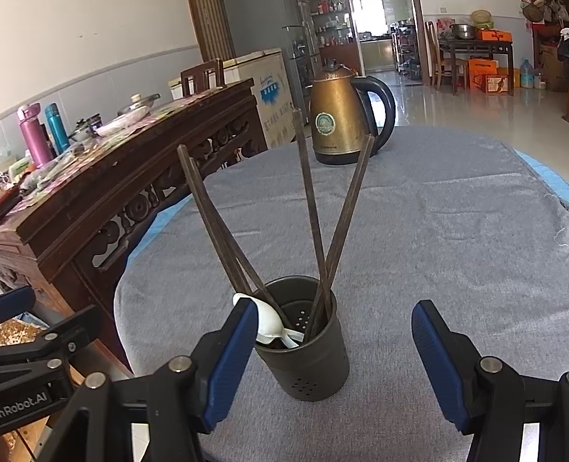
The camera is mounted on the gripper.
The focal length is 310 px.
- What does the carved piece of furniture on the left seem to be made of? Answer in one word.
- Wood
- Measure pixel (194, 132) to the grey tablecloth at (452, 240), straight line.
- Approximately 71.6 centimeters
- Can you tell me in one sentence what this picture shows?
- A dark holder with chopsticks and a white spoon stands on a grey-covered table between gripper fingers, with a gold kettle behind it and a carved sideboard to the left.
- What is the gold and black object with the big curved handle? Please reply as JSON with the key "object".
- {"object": "kettle"}
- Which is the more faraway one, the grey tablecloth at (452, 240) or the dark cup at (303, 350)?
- The grey tablecloth
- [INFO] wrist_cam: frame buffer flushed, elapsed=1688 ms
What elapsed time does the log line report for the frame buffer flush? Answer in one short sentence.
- The elapsed time was 1688 ms.
